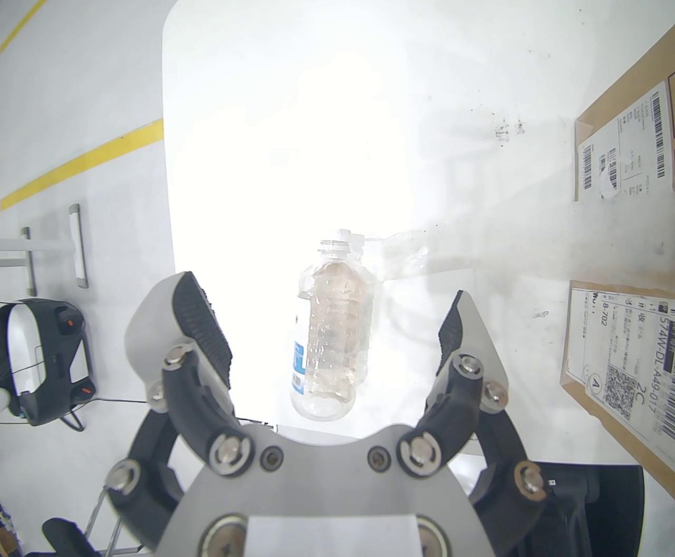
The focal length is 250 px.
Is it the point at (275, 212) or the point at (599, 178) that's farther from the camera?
the point at (275, 212)
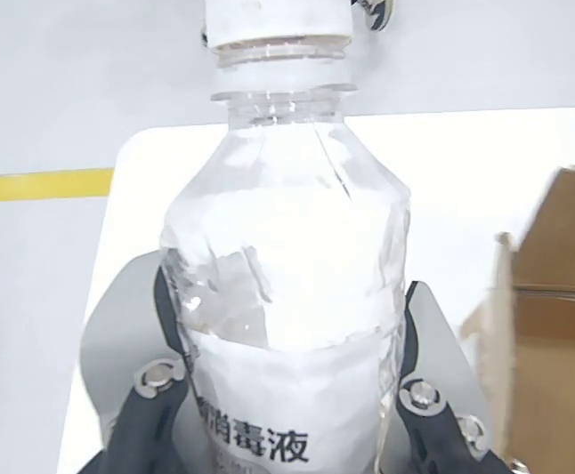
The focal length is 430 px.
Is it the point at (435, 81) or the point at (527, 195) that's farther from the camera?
the point at (435, 81)
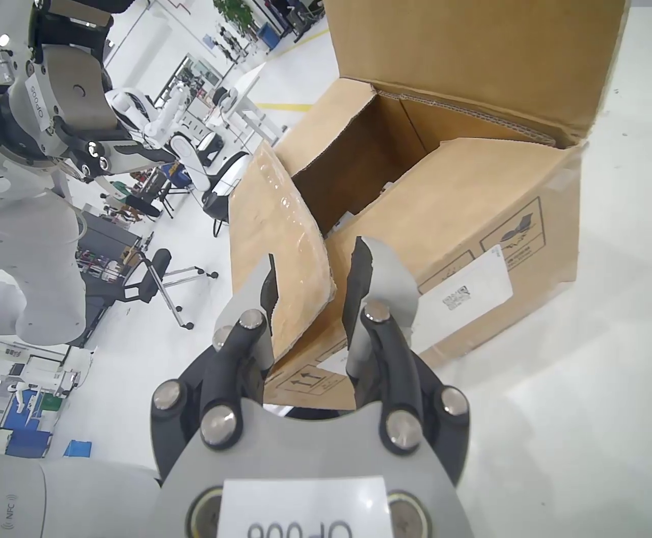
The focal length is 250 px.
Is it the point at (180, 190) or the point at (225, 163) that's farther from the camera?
the point at (180, 190)
